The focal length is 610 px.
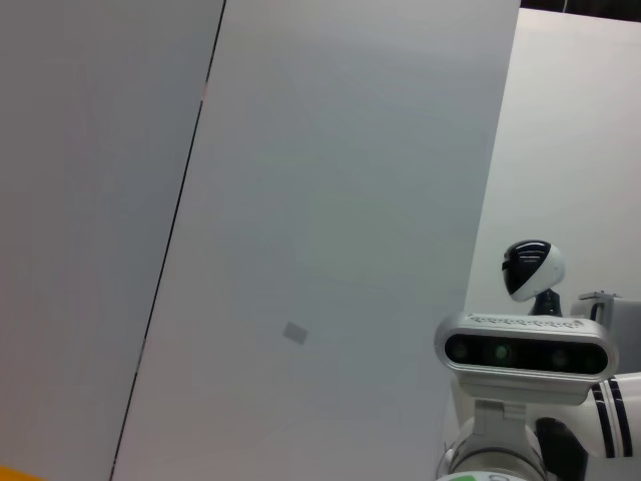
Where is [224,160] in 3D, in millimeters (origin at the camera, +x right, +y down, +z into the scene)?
(-121, -112, 828)

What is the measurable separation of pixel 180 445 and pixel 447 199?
468mm

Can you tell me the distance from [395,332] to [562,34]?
7.516 feet

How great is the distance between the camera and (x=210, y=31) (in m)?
0.830

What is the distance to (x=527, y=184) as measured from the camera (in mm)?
2516

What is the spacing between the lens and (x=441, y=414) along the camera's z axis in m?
0.760

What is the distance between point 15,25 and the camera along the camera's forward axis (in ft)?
1.608

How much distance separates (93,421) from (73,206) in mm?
281

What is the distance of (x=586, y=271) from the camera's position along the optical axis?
245.8 cm

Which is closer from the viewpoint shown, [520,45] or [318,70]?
[318,70]

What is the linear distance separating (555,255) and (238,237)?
58.58 inches

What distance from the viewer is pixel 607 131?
2.532m

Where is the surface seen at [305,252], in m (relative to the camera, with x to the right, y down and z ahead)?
(-0.011, 0.011, 0.804)

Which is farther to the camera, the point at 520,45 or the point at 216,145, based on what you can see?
the point at 520,45

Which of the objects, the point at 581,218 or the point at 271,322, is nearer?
the point at 271,322

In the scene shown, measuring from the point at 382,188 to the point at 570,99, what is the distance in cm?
208.2

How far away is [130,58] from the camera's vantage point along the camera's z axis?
2.152ft

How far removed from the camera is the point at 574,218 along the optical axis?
248.6 centimetres

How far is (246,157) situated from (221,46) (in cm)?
15.9

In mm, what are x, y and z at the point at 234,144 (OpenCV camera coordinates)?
(-108, -134, 828)

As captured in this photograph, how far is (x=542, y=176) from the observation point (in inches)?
99.13
